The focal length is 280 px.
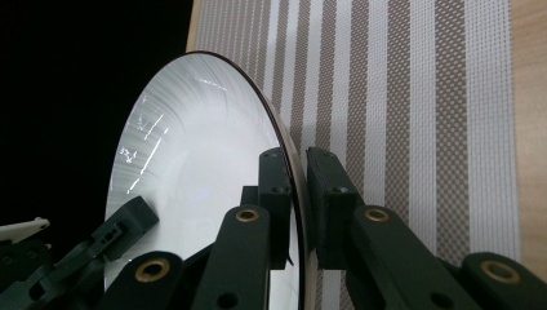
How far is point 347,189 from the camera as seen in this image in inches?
2.99

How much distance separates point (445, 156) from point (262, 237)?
9.4 cm

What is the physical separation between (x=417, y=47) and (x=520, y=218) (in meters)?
0.083

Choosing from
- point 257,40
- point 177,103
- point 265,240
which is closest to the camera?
point 265,240

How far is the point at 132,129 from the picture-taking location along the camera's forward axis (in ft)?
0.634

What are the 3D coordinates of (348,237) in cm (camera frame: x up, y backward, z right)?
(-2.2, -7.3, 2.0)

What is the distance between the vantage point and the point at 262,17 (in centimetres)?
23.8

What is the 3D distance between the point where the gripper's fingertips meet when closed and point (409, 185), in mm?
54

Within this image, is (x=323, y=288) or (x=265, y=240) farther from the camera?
(x=323, y=288)

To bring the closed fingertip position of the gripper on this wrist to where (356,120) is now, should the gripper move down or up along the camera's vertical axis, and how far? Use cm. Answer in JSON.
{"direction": "up", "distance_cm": 2.5}

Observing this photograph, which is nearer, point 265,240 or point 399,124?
point 265,240

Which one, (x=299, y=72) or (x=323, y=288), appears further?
(x=299, y=72)

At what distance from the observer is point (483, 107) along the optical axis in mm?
108

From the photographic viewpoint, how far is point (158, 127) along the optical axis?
0.189m

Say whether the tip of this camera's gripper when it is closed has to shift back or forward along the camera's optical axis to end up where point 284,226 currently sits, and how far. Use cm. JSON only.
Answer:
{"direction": "back", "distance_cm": 3.7}

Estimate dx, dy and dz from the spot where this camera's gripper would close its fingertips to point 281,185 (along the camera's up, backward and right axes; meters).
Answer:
(-0.002, 0.035, -0.006)

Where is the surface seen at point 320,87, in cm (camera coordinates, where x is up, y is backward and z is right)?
(4.2, -17.5, 3.0)

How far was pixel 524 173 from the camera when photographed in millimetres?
96

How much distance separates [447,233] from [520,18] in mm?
85

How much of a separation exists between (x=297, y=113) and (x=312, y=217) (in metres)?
0.112

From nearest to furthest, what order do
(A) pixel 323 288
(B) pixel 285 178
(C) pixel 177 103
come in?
(B) pixel 285 178 < (A) pixel 323 288 < (C) pixel 177 103

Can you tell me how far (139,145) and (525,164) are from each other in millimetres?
206

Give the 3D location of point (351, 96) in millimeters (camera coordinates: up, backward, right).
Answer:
(32, -156, 44)

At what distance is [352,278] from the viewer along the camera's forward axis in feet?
0.236

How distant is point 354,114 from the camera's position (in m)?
0.153

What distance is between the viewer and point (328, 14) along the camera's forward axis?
0.180m
